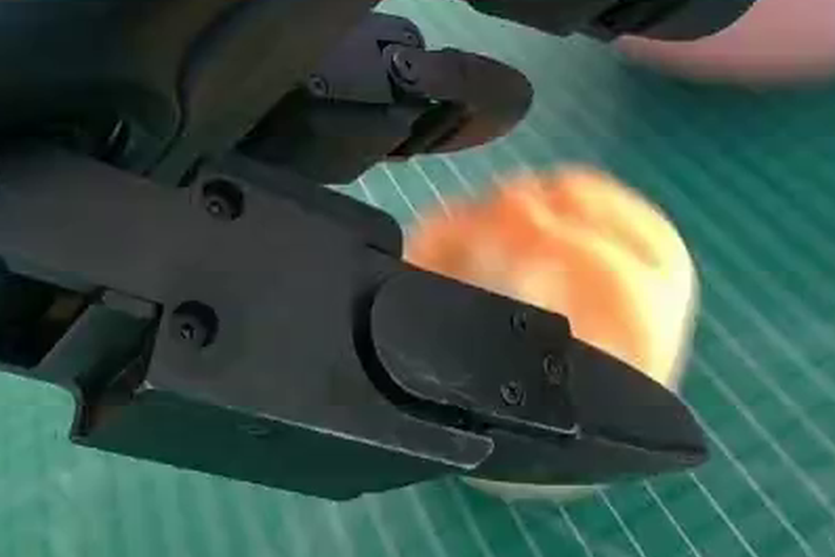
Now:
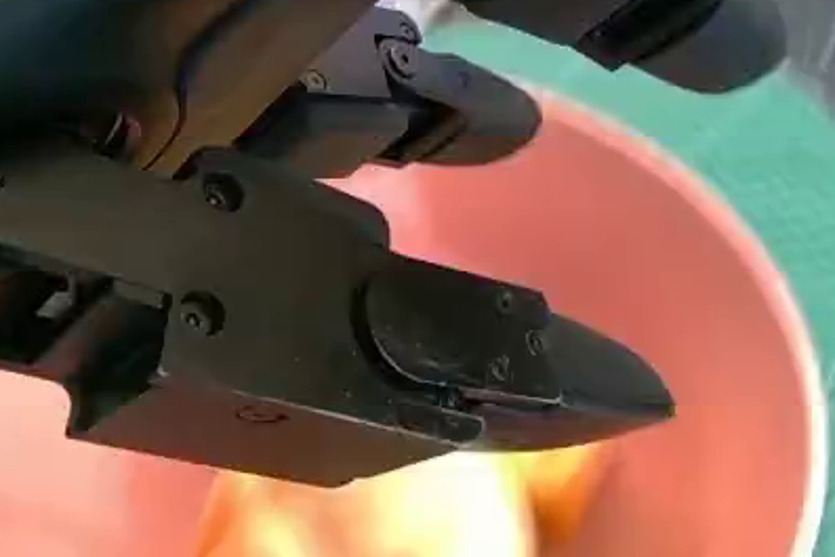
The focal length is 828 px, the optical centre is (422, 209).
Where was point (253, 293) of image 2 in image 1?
on the gripper
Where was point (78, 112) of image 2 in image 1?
on the gripper
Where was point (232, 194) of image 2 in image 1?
on the gripper
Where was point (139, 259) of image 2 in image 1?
on the gripper
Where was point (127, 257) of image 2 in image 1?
on the gripper
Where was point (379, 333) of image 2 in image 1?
on the gripper
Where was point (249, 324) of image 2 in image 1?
on the gripper
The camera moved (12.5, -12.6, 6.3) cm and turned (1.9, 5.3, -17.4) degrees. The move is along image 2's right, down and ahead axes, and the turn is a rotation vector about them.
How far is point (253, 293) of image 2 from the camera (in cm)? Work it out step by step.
Same point in image 1: it moves with the camera, so can't triangulate
Estimated depth ≈ 7.4 cm
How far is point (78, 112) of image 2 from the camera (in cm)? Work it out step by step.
Same point in image 1: it moves with the camera, so can't triangulate
Estimated depth ≈ 6.7 cm
